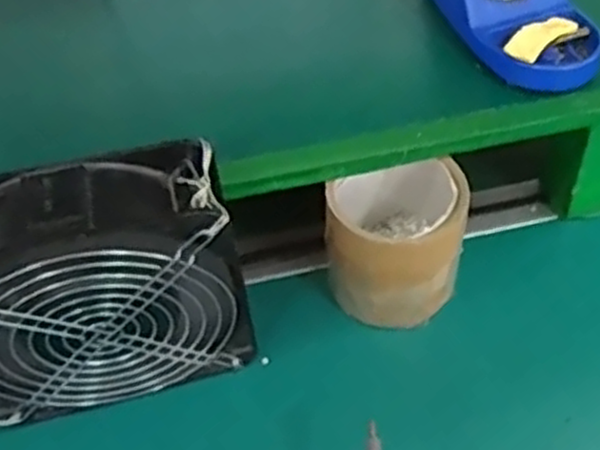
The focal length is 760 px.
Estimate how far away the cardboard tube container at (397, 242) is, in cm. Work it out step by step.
Edge pixels: (396, 166), (396, 328)
Physical size ≈ 10.3 cm
Size in the image = 328 - 166 = 162 px
Depth = focal length × physical size / size in the image = 760 × 10.3 / 162 = 48.3 cm
